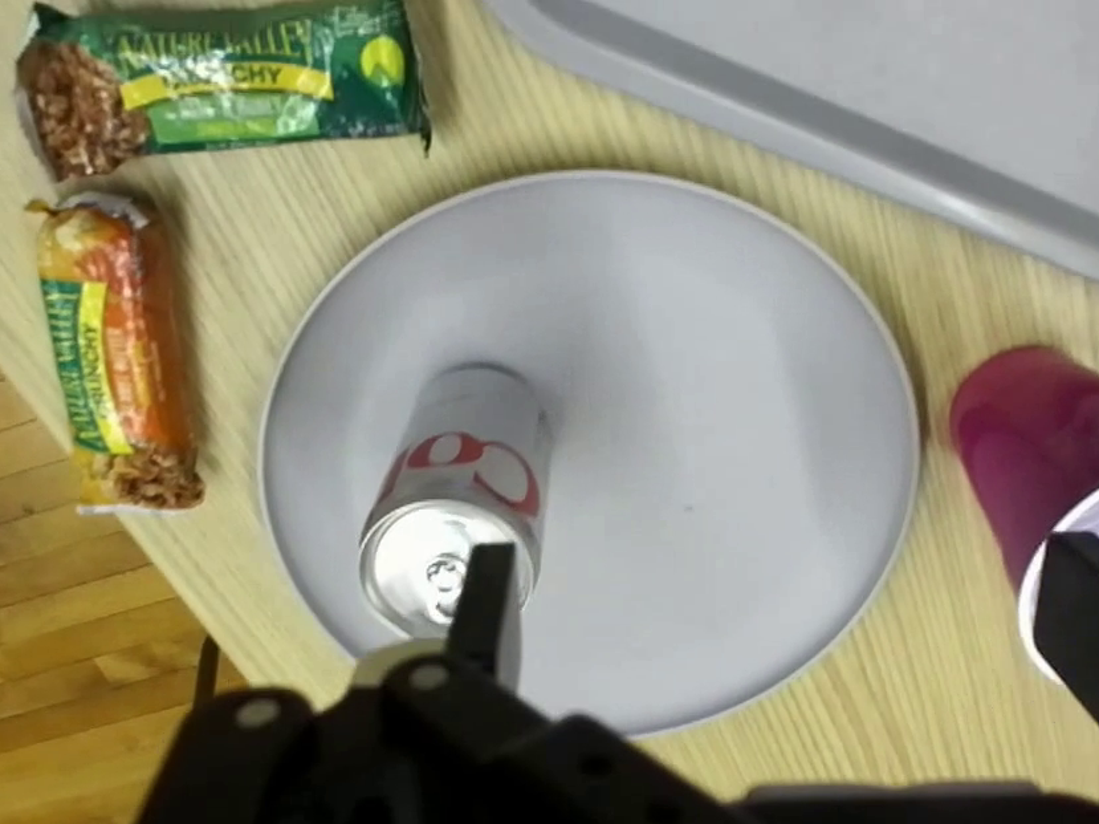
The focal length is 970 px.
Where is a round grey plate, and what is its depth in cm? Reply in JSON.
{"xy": [723, 503], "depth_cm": 40.9}
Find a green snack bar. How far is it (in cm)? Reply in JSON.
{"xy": [245, 85], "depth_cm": 30.3}
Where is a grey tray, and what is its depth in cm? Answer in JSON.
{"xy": [1066, 120], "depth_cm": 33.5}
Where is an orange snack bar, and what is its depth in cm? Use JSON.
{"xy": [104, 352], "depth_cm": 33.9}
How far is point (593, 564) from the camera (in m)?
0.42
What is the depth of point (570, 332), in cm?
37.1
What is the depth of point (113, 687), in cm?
145.0
